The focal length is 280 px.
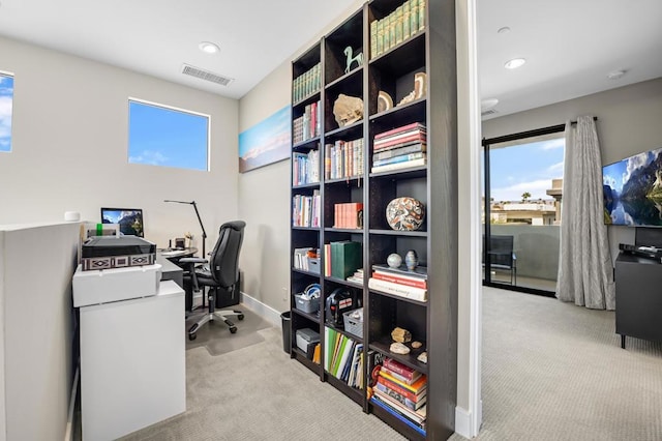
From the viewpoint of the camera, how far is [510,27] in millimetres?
2379

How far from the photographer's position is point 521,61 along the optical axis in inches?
113

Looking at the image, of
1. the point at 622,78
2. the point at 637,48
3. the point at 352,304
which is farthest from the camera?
the point at 622,78

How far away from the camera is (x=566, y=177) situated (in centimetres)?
374

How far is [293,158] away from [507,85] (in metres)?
2.93

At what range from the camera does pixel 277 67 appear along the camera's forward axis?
3.14 meters

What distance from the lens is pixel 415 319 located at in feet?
5.54

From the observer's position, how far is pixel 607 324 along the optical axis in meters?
2.95

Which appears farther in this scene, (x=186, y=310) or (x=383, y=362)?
(x=186, y=310)

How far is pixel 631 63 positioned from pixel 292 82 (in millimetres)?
3492

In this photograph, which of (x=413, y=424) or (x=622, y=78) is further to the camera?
(x=622, y=78)

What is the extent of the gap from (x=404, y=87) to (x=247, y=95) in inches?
106

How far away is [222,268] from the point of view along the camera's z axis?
270 centimetres

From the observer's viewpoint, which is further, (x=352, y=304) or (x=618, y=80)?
(x=618, y=80)

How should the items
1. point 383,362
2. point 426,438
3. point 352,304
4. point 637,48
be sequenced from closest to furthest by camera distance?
1. point 426,438
2. point 383,362
3. point 352,304
4. point 637,48

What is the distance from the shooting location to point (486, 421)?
1523 millimetres

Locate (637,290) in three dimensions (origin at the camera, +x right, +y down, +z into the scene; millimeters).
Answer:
(2527, 575, 2295)

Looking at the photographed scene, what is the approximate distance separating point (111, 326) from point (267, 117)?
102 inches

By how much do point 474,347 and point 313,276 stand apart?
4.13ft

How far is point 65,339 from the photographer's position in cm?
130

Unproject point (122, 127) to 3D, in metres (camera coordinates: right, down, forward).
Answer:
(-2.38, -1.06, 3.18)

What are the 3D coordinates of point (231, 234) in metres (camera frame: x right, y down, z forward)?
(-0.97, 0.14, 2.70)

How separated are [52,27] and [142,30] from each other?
2.53ft
